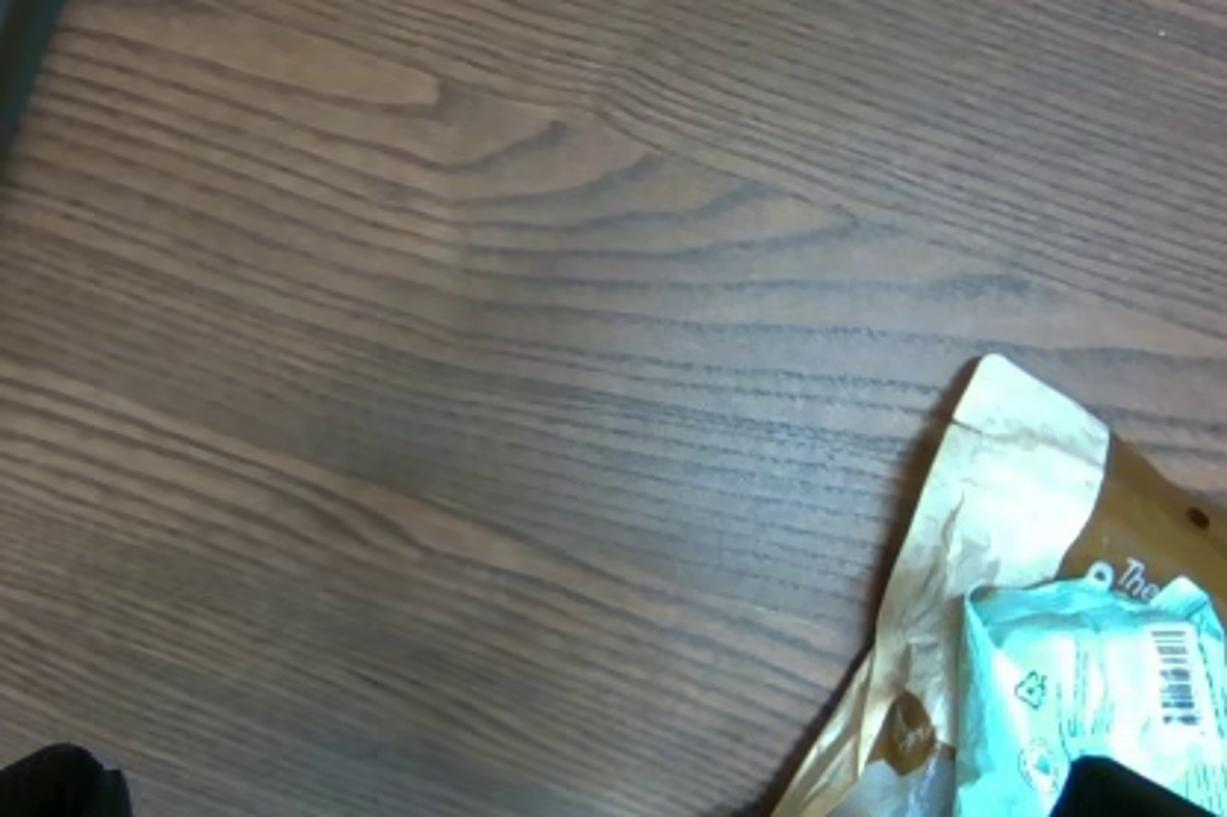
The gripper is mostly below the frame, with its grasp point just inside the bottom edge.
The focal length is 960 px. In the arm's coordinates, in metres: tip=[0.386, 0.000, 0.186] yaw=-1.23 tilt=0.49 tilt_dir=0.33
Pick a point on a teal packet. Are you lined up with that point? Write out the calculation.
Teal packet: pixel (1092, 673)
Going straight down, the gripper lands at: (565, 598)
Gap right in the picture: about 0.132 m
Gap up in the picture: about -0.013 m
Picture right, in the arm's axes = (cos(yaw), sin(yaw)) = (cos(-1.23), sin(-1.23)) = (0.334, -0.942)
Picture up, in the arm's axes = (-sin(yaw), cos(yaw)) = (0.942, 0.334)
Move = gap right * picture right + gap up * picture up = 0.132 * (0.334, -0.942) + (-0.013) * (0.942, 0.334) = (0.032, -0.129) m
Goal = tip + move = (0.386, 0.000) + (0.032, -0.129) = (0.418, -0.129) m
Length of the move = sqrt(0.032^2 + (-0.129)^2) = 0.133 m
Lined up (within 0.02 m)? 0.133 >= 0.02, so no
